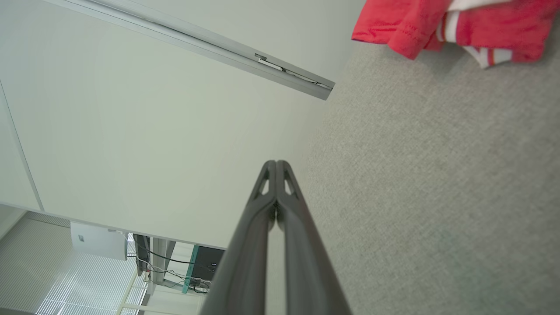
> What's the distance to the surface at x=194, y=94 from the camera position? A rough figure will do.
0.67 metres or so.
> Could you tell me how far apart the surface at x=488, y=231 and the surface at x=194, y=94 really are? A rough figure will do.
They're about 0.72 metres apart.
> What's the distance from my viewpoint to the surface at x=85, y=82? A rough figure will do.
Depth: 0.63 metres.
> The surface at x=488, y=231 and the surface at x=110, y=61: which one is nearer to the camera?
Should be the surface at x=488, y=231.
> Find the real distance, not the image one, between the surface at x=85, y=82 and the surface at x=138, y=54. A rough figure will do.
0.21 metres
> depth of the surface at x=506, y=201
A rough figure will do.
Roughly 0.11 metres.
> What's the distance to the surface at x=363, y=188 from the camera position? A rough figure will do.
I'd estimate 0.21 metres.
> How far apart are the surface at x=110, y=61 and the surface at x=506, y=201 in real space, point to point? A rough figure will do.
It's about 0.84 metres.
